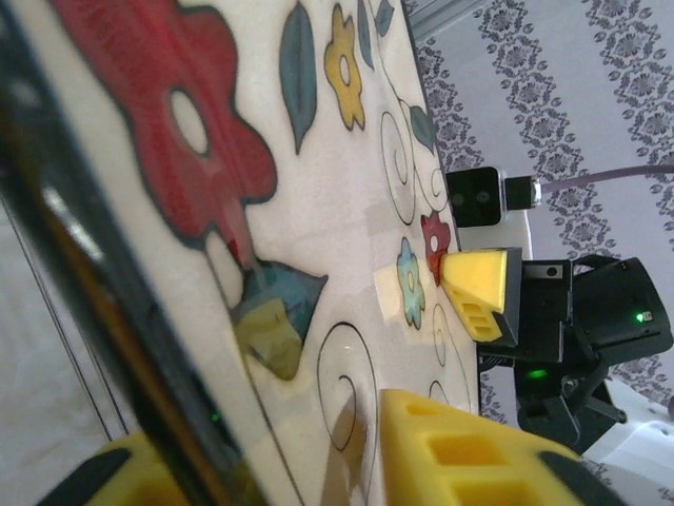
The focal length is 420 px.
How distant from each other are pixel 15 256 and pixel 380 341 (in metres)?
0.268

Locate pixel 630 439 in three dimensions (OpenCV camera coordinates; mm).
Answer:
(239, 145, 327)

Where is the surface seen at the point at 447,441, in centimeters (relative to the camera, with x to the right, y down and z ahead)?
(2.0, 3.2, 7.1)

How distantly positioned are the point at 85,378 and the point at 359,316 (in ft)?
0.843

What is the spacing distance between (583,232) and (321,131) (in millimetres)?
693

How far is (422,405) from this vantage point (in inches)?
3.22

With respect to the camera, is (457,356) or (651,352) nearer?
(457,356)

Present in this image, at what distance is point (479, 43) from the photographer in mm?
657

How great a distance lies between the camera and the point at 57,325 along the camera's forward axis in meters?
0.274

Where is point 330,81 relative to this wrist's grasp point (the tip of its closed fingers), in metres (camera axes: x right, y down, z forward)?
(-0.001, -0.079, 0.011)

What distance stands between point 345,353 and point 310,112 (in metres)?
0.053

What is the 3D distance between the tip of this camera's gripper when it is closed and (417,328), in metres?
0.064

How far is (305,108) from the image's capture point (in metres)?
0.090

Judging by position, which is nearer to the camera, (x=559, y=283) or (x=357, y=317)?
(x=357, y=317)

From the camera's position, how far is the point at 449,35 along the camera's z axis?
672mm

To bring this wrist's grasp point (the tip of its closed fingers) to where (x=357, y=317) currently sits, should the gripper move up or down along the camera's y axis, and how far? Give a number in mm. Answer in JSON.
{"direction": "up", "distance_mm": 20}

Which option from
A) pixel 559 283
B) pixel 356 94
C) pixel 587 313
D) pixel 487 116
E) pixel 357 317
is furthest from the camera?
pixel 487 116

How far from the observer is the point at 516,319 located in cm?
23.2

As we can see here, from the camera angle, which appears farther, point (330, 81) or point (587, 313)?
point (587, 313)

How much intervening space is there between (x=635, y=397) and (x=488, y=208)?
8.95 inches

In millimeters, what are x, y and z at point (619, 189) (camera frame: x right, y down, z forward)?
(442, -102, 625)

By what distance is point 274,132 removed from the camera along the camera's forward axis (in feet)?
0.252

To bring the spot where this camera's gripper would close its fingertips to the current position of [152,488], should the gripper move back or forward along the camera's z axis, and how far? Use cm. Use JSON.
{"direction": "back", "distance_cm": 3.4}

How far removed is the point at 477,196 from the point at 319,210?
0.227m

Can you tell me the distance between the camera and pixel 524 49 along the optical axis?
63.4 centimetres

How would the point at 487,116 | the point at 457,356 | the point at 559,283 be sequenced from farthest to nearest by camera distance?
the point at 487,116
the point at 559,283
the point at 457,356

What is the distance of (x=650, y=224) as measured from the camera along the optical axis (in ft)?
2.029
